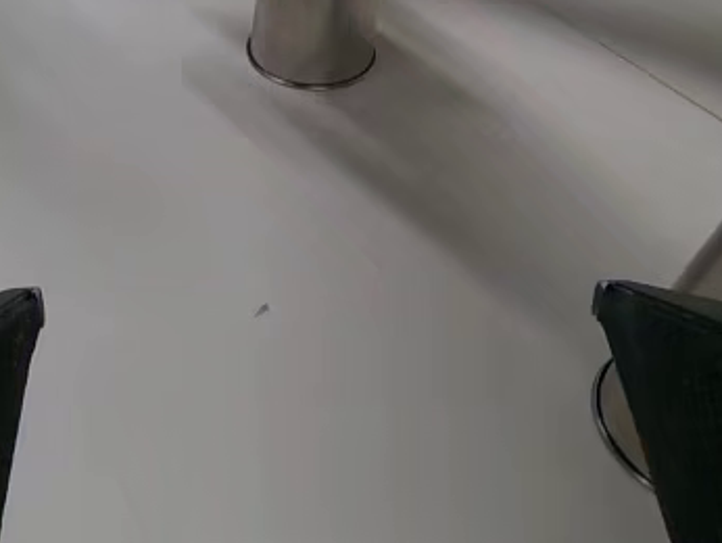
point <241, 57> distance from viewpoint: 352 mm
sensor-to-point <695, 491> distance: 88 mm
measured depth of point <203, 140>: 314 mm
measured depth of point <706, 113>: 358 mm
